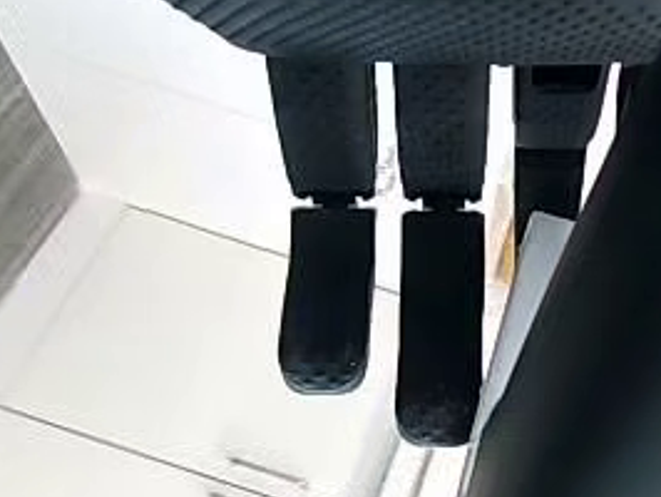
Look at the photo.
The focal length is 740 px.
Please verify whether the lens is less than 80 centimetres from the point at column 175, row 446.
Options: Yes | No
No

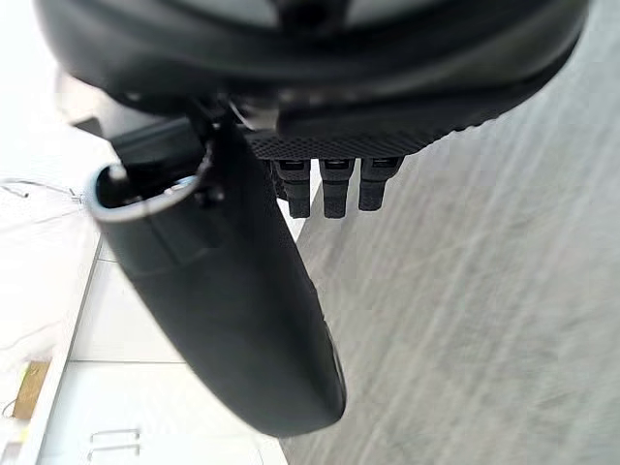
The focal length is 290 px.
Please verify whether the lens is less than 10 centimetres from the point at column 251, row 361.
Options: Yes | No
Yes

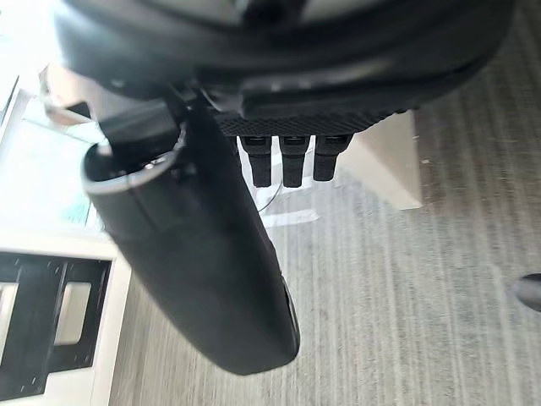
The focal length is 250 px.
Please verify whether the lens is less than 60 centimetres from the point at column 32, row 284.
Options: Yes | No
No

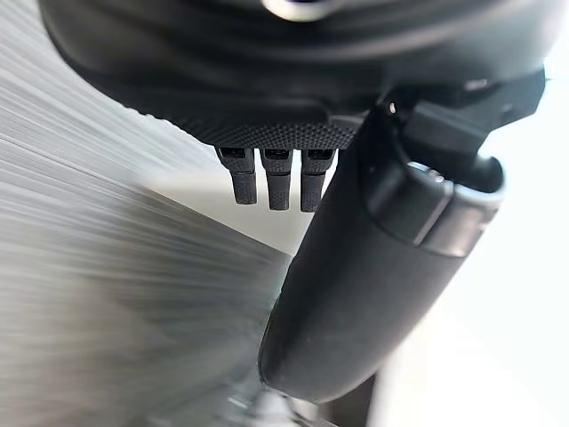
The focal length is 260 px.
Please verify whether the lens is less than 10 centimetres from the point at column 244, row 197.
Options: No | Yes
No

